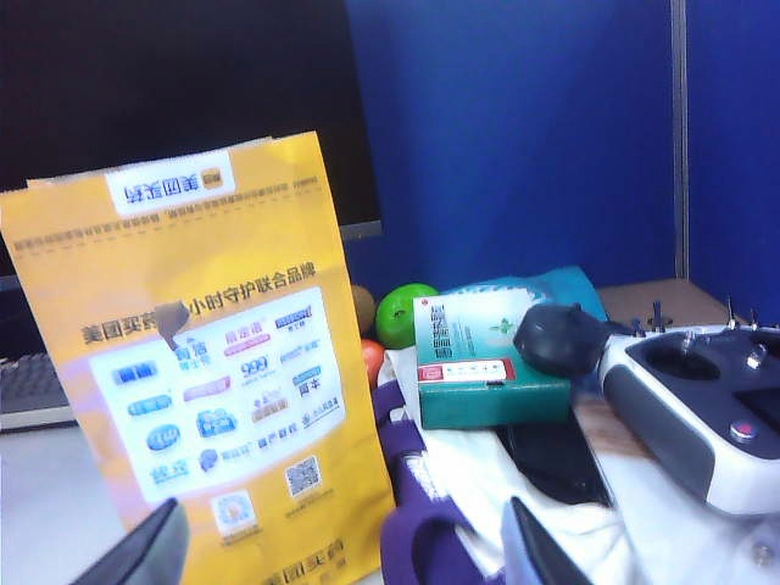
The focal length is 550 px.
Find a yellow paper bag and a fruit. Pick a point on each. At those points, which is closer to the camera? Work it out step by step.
Yellow paper bag: at (234, 413), depth: about 28.9 cm
Fruit: at (396, 307), depth: about 56.7 cm
Compare the depths: 28.9 < 56.7
Answer: yellow paper bag
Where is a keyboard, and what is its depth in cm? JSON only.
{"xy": [33, 401], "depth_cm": 65.6}
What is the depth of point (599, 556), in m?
0.31
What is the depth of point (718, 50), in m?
0.57
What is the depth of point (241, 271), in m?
0.28
